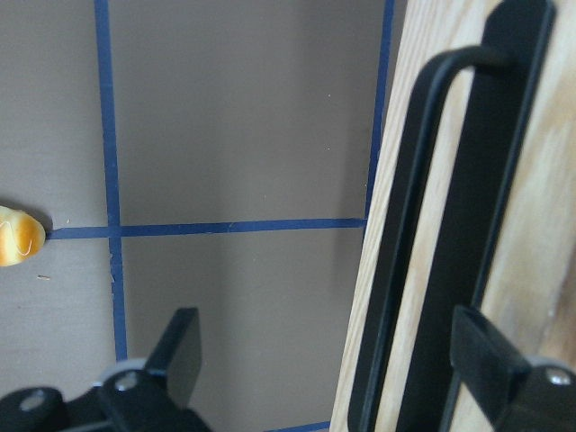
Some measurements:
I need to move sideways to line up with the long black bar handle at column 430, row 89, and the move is three centimetres right.
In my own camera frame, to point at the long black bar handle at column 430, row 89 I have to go up.
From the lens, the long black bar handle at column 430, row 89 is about thirteen centimetres away.
